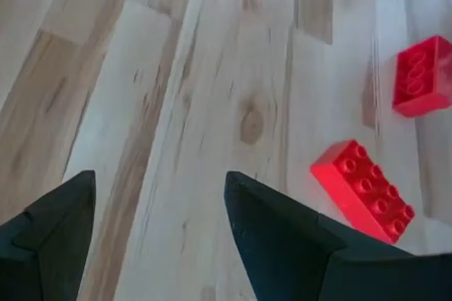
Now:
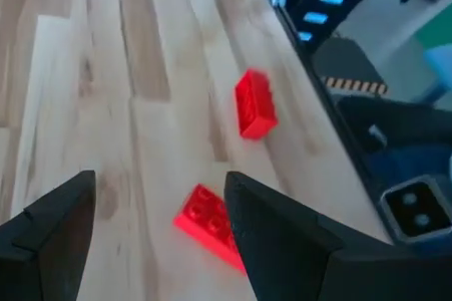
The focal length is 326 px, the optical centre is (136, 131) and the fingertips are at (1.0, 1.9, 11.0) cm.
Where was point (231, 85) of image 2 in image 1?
[394, 50]
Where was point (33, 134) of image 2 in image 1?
[193, 33]
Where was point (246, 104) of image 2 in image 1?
[413, 76]
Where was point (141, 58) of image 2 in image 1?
out of view
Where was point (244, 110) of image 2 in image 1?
[406, 81]
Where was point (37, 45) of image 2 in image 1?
out of view
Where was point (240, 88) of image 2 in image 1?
[407, 56]
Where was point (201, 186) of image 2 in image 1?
[357, 143]
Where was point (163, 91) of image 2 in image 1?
[326, 30]
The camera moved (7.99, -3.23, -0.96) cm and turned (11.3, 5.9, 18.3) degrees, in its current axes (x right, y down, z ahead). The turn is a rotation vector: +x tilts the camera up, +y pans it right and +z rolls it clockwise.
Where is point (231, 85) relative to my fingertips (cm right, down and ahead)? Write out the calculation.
In image 1: (394, 50)
Lens distortion: small
With the camera's turn undone = (394, 50) rotated by (-11.3, -5.9, -18.3) degrees = (310, 55)
Shift in x = 310 - 231 = 79 px
Pixels from centre = 310 - 136 = 174 px
Depth = (focal length × move right - pixels from centre × move ahead) / shift = (326 × 7.99 - 174 × (-0.96)) / 79 = (2604.74 - (-167.04)) / 79 = 2771.78 / 79 = 35.1 cm
Right of the camera = (x - centre x) × depth / focal length = (231 - 136) × 35.1 / 326 = 10.2 cm
Down from the camera = (y - centre y) × depth / focal length = (85 - 131) × 35.1 / 326 = -5.0 cm
Offset = (right, down, depth) - fingertips = (10.2, -5.0, 35.1) - (1.0, 1.9, 11.0) = (9.2, -6.9, 24.1) cm
Between the fingers? no
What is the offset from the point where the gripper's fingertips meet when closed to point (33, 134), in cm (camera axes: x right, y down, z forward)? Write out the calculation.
In image 1: (193, 33)
Lens distortion: small
With the camera's turn undone = (193, 33) rotated by (-11.3, -5.9, -18.3) degrees = (136, 93)
Shift in x = 136 - 33 = 103 px
Pixels from centre = 136 - 136 = 0 px
Depth = (focal length × move right - pixels from centre × move ahead) / shift = (326 × 7.99 - 0 × (-0.96)) / 103 = (2604.74 - 0) / 103 = 2604.74 / 103 = 25.3 cm
Right of the camera = (x - centre x) × depth / focal length = (33 - 136) × 25.3 / 326 = -8.0 cm
Down from the camera = (y - centre y) × depth / focal length = (134 - 131) × 25.3 / 326 = 0.2 cm
Offset = (right, down, depth) - fingertips = (-8.0, 0.2, 25.3) - (1.0, 1.9, 11.0) = (-9.0, -1.7, 14.3) cm
Between the fingers? no
